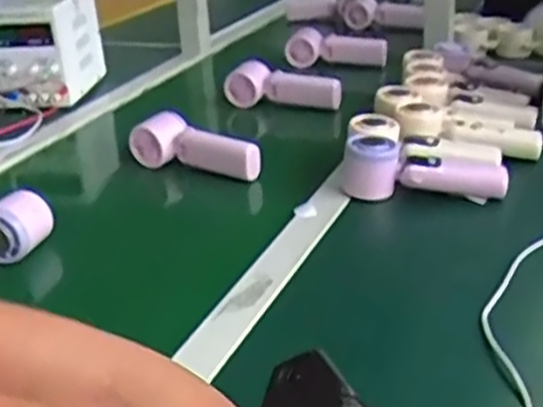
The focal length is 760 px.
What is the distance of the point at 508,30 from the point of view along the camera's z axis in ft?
4.072

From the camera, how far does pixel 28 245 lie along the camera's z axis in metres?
0.726

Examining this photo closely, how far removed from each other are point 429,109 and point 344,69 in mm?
434

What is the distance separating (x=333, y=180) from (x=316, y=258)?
186 millimetres

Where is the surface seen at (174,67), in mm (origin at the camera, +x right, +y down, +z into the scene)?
(-188, -264, 1471)

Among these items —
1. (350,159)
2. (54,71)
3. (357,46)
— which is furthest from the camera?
(357,46)

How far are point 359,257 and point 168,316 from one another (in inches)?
18.46

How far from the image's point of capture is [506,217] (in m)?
0.730

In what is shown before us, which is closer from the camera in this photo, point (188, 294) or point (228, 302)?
point (228, 302)

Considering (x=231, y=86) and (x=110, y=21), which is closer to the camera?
(x=231, y=86)

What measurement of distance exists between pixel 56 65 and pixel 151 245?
1.047 ft

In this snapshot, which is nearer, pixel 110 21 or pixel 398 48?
pixel 398 48

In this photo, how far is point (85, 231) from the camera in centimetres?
108.4

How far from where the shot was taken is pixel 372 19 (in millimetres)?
1583

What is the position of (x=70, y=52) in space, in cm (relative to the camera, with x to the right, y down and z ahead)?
(-30.5, -23.0, 115.5)

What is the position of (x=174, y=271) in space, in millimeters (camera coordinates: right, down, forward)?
(-132, 93, 1035)

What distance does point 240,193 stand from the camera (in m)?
0.900

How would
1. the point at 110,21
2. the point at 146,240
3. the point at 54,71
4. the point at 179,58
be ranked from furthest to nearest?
the point at 110,21
the point at 179,58
the point at 54,71
the point at 146,240

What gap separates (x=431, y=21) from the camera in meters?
1.377

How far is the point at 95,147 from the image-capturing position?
4.005 feet

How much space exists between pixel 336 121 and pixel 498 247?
0.459 meters

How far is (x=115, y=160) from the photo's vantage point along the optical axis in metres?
1.322

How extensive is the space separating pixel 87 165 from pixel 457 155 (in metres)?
0.621
